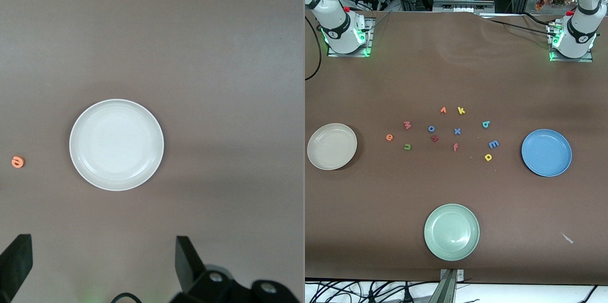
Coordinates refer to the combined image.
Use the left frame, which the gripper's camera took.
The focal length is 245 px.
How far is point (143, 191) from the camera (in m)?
0.567
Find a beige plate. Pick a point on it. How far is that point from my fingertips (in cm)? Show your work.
Where the fingertips would meet: at (106, 241), depth ≈ 16.4 cm
Beige plate: at (115, 144), depth ≈ 53.4 cm
Ahead = object depth − fingertip depth = 53.4 − 16.4 = 37.0 cm
Right of the fingertips ≈ -0.3 cm
Down from the fingertips ≈ -7.8 cm
Total distance = √(ahead² + right² + down²) = √(37.0² + (-0.3)² + (-7.8)²) = 37.8 cm
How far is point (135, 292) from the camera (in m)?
0.641
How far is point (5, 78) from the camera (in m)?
0.502
